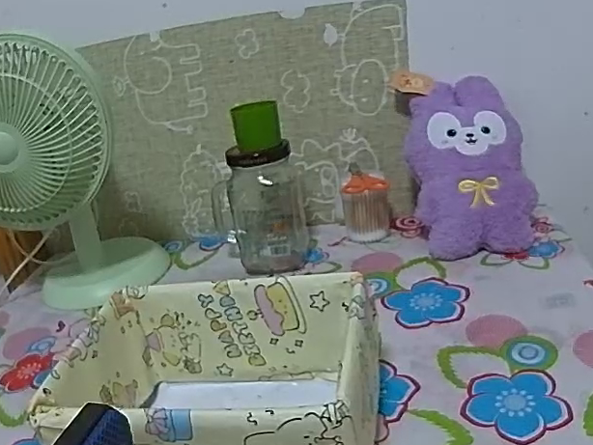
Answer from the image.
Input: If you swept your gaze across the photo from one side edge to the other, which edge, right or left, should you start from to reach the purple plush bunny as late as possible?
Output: left
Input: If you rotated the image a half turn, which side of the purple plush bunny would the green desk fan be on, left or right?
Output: right
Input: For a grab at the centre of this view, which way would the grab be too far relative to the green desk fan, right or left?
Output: right
